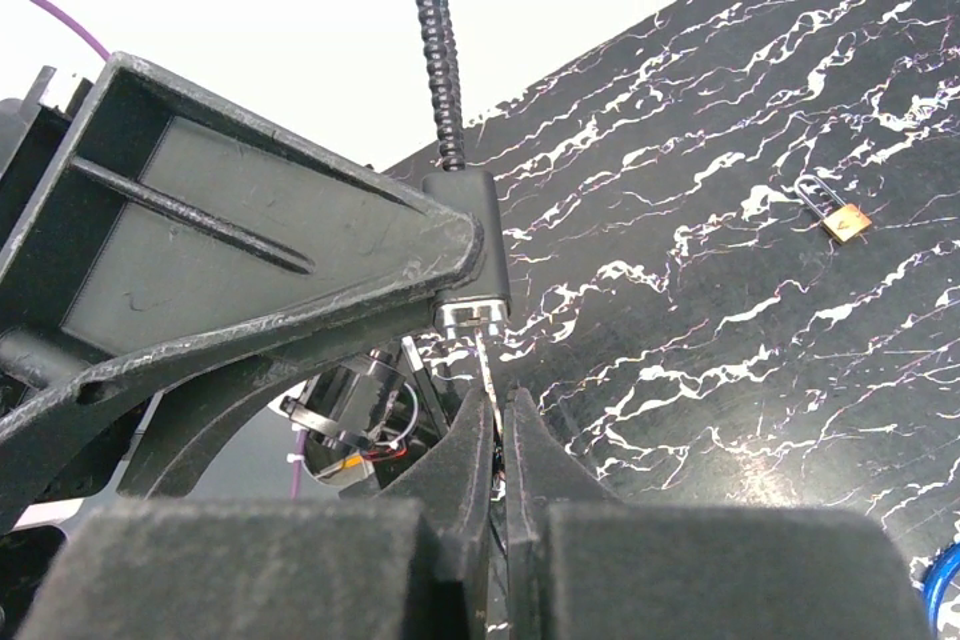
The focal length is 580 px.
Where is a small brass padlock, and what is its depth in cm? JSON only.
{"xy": [846, 220], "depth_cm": 50.2}
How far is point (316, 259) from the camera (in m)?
0.120
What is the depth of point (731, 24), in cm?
60.6
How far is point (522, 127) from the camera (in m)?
0.632
